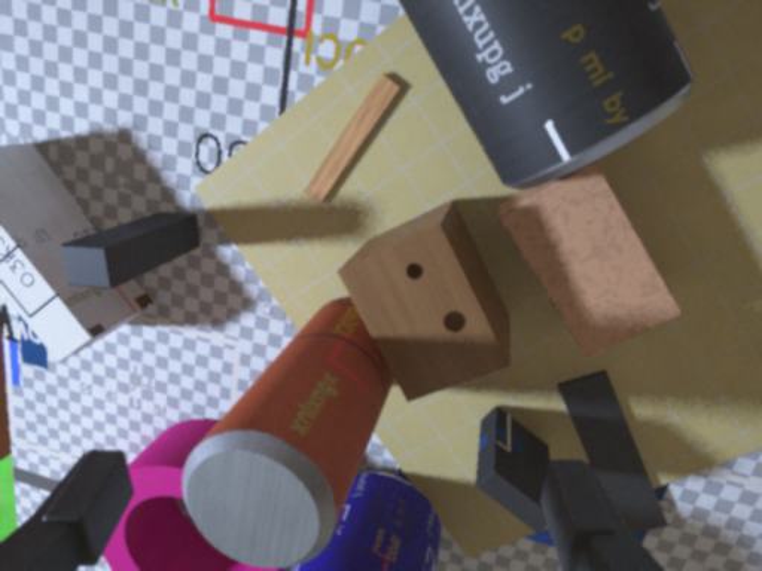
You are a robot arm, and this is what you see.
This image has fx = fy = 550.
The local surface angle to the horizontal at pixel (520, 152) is 43°.
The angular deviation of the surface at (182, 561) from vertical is 0°.
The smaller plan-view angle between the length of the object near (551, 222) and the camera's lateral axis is 56°.
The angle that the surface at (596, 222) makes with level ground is 0°.
